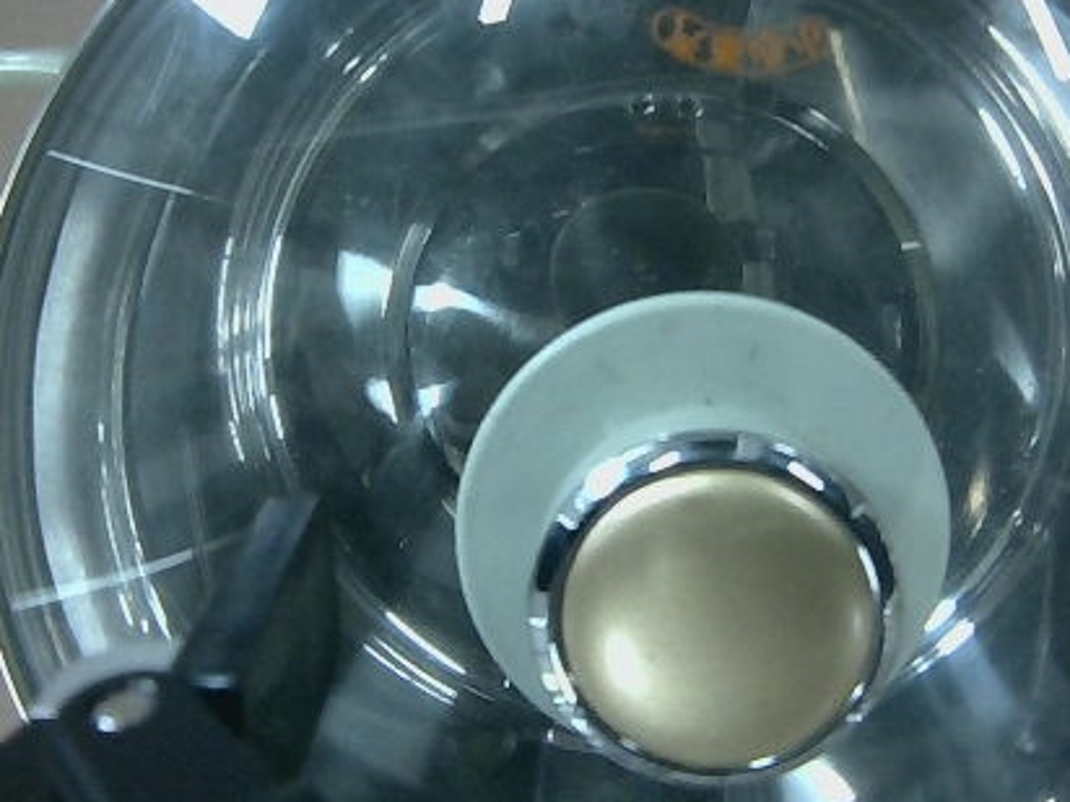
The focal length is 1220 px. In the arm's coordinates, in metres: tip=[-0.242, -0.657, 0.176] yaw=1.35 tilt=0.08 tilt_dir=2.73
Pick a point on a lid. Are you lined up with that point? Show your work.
Lid: pixel (590, 24)
Where the gripper would land: (690, 533)
Gap right in the image ≈ -0.012 m
Gap up in the image ≈ 0.068 m
Image right, in the arm's axes = (cos(yaw), sin(yaw)) = (cos(1.35), sin(1.35)) = (0.219, 0.976)
Image up, in the arm's axes = (-sin(yaw), cos(yaw)) = (-0.976, 0.219)
Move = gap right · image right + gap up · image up = -0.012 · (0.219, 0.976) + 0.068 · (-0.976, 0.219) = (-0.069, 0.003) m
Goal = tip + move = (-0.242, -0.657) + (-0.069, 0.003) = (-0.311, -0.654) m
Distance to move = √((-0.069)² + 0.003²) = 0.069 m
Lined up (within 0.02 m)? 0.069 ≥ 0.02, so no
